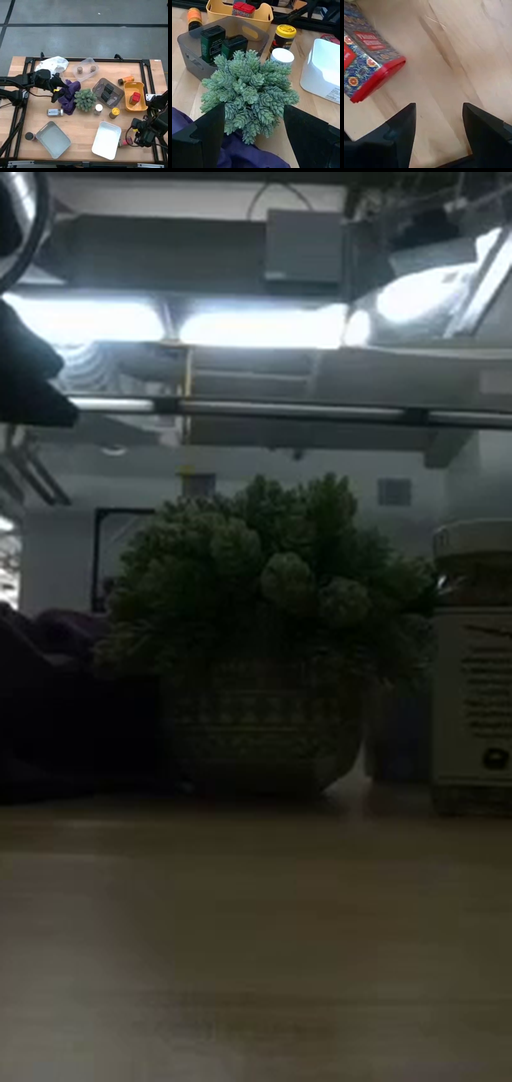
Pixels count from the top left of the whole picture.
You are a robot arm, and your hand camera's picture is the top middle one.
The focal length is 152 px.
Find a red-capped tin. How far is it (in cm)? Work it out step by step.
Position in the image: (243, 7)
Edges: (233, 7), (254, 11)
Span in the image = sqrt((254 - 233)^2 + (11 - 7)^2) = 21 px
True span: about 6.9 cm
Depth = focal length * true span / span in the image = 152 * 6.9 / 21 = 49.9 cm
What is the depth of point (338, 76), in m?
0.445
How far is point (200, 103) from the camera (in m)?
0.326
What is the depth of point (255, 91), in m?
0.196
